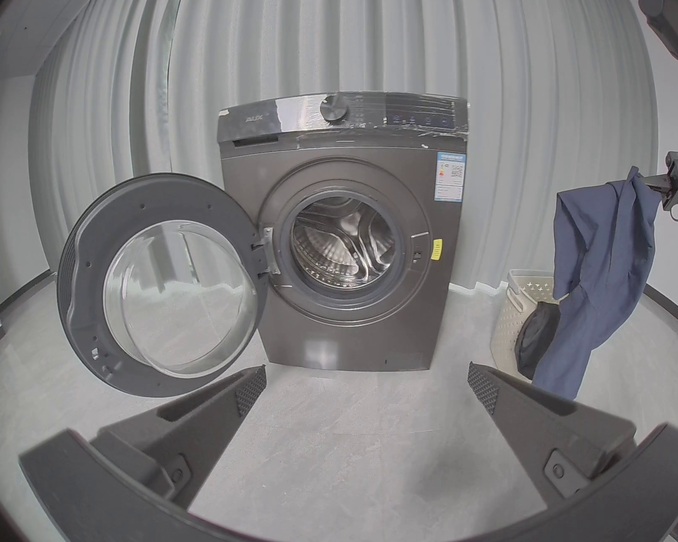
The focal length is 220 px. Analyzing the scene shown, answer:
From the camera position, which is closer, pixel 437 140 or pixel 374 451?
pixel 437 140

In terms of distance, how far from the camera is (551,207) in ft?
2.975

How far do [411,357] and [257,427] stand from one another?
542mm

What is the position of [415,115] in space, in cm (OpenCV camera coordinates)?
(15.4, -32.5, 37.1)

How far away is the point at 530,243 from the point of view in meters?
0.988

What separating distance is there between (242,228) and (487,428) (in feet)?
2.883

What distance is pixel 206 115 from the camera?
0.868m

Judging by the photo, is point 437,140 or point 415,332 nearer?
point 437,140

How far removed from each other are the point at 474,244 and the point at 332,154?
97.5 cm

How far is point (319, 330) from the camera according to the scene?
66.9 centimetres

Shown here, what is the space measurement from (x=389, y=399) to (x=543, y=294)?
71.9 cm

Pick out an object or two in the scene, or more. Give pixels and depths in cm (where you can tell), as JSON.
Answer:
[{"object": "black garment", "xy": [539, 335], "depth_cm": 42.9}, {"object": "beige laundry basket", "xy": [521, 309], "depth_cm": 53.3}, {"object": "grey washing machine", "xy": [346, 231]}, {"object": "blue garment", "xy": [600, 274]}]

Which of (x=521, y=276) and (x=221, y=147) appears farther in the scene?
(x=521, y=276)

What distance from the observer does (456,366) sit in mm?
722

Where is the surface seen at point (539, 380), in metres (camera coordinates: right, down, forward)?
(0.408, 0.238, 0.312)

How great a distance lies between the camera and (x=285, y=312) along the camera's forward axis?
0.657m

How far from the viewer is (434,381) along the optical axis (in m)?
0.682

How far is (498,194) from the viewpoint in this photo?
0.942 m
